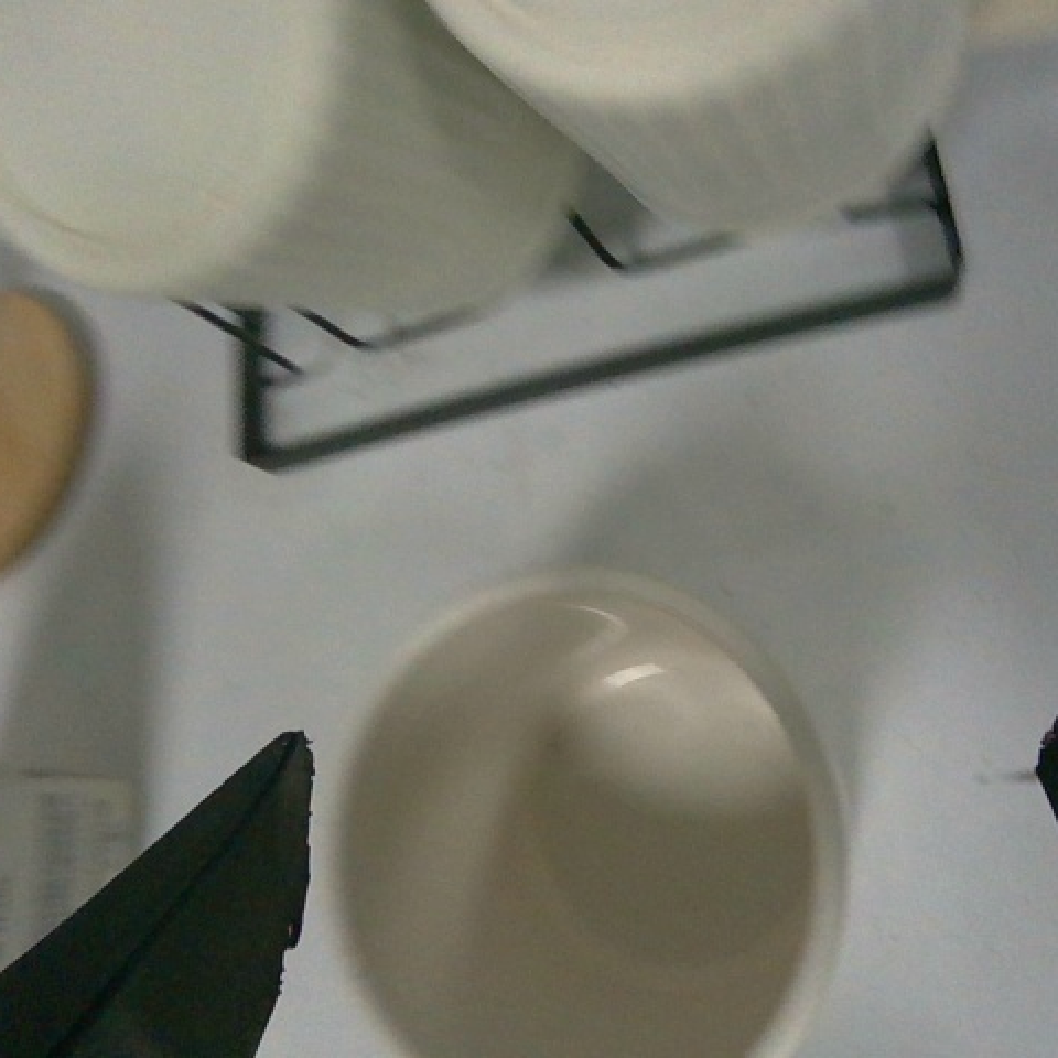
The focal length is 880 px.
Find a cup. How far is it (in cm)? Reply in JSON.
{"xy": [594, 827], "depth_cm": 23.0}
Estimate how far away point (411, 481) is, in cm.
27.9
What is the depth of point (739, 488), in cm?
24.1
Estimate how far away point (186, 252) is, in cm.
12.7
